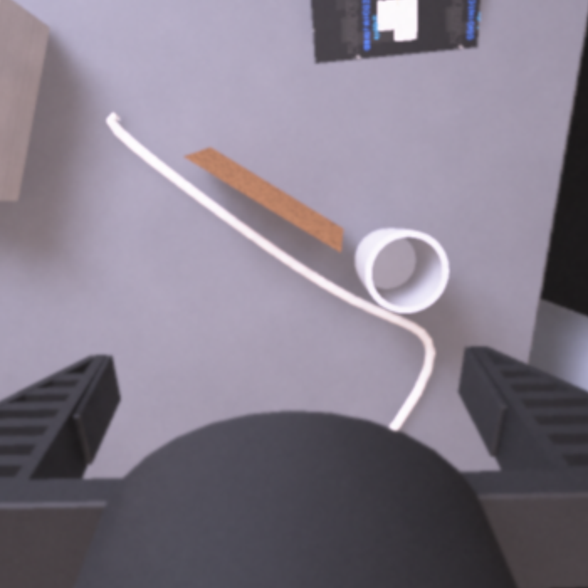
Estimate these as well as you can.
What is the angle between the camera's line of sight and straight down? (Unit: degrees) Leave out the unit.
9
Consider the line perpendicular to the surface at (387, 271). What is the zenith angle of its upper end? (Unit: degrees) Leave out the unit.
0
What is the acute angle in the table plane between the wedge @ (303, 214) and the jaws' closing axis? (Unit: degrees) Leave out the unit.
32
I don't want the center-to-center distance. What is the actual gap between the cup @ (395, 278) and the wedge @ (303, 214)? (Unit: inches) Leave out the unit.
0.5
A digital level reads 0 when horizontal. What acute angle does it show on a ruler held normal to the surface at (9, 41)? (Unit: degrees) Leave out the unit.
0
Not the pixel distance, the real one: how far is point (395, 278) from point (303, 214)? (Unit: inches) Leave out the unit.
3.1
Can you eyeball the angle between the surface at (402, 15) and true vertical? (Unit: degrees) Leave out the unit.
78
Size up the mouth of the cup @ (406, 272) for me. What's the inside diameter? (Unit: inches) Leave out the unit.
1.6
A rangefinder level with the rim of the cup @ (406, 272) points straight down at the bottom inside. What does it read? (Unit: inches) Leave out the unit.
2.4
